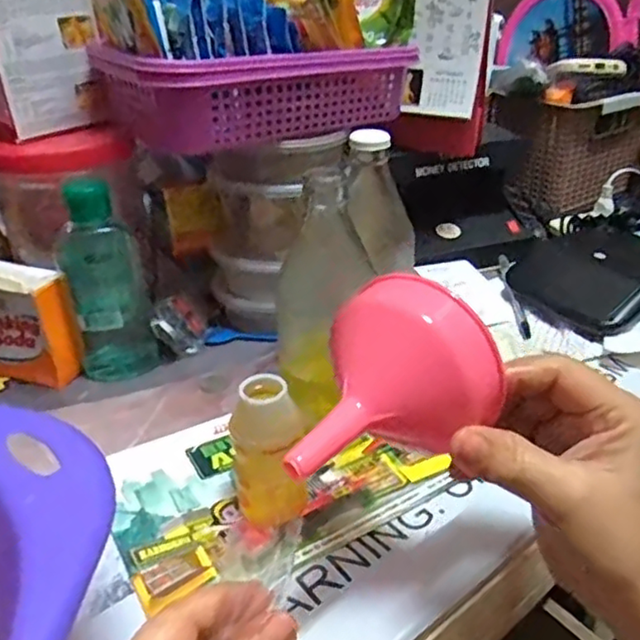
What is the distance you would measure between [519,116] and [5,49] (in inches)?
19.62

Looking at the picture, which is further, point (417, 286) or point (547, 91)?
point (547, 91)

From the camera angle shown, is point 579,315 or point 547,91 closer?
point 579,315

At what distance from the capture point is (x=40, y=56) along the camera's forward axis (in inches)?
17.45

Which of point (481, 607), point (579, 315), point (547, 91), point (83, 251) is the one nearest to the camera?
point (481, 607)

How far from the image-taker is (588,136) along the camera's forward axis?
686 mm

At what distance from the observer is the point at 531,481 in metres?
0.255

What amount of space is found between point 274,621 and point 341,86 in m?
0.357

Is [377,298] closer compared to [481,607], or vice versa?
[377,298]

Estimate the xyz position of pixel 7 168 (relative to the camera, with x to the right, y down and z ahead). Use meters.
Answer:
(-0.211, -0.104, 0.455)

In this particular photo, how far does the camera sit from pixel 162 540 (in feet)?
1.194

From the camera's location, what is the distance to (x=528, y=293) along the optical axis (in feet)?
1.816

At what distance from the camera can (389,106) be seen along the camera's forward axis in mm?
500

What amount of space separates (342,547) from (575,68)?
578 mm

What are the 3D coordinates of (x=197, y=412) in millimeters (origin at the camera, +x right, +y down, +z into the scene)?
(-84, 64, 455)

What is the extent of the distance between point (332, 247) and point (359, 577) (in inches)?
7.48

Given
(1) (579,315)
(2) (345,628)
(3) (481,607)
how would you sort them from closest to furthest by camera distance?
(2) (345,628), (3) (481,607), (1) (579,315)

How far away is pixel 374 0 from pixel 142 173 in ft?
0.763

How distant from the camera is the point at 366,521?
0.368 m

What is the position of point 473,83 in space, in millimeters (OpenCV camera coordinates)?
(133, -204, 534)

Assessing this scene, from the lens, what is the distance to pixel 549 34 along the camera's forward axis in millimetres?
822

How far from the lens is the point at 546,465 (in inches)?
10.15

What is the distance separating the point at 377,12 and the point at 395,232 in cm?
17.1
